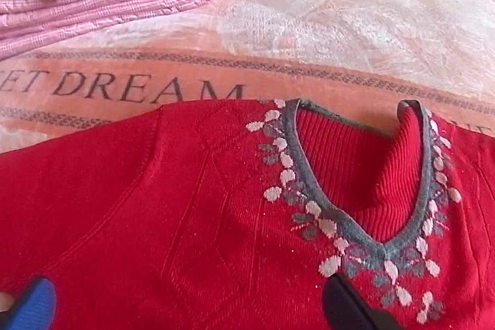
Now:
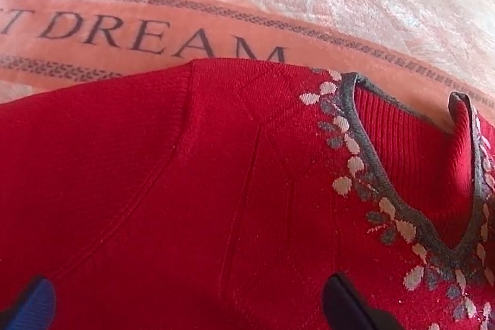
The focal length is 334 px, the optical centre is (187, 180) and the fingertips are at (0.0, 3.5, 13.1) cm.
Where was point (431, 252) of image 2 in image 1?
[355, 245]
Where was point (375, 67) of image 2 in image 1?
[328, 89]
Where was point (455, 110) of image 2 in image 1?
[401, 117]
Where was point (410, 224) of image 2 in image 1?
[331, 222]
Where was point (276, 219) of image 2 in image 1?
[212, 221]
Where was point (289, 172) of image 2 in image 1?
[228, 186]
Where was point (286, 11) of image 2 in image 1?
[252, 50]
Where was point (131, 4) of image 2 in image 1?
[123, 60]
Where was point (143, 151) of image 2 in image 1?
[120, 177]
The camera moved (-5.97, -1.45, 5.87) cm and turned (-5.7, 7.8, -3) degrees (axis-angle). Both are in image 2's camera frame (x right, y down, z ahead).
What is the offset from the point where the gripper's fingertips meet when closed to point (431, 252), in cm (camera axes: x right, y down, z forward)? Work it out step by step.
In image 1: (355, 245)
Lens distortion: too large to triangulate
Depth ≈ 14.8 cm
Right of the camera ≈ 13.8 cm
Down from the camera ≈ 4.1 cm
From the fingertips = (right, down, depth) - fingertips = (13.8, 4.1, 14.8) - (0.0, 3.5, 13.1) = (13.8, 0.6, 1.7) cm
Would the fingertips close on that exact spot? no
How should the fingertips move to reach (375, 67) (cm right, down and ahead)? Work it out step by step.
In image 1: (328, 89)
Lens distortion: too large to triangulate
Depth ≈ 24.4 cm
Right of the camera ≈ 16.3 cm
Down from the camera ≈ -9.8 cm
From the fingertips = (right, down, depth) - fingertips = (16.3, -9.8, 24.4) - (0.0, 3.5, 13.1) = (16.3, -13.3, 11.3) cm
Would the fingertips close on that exact spot? no
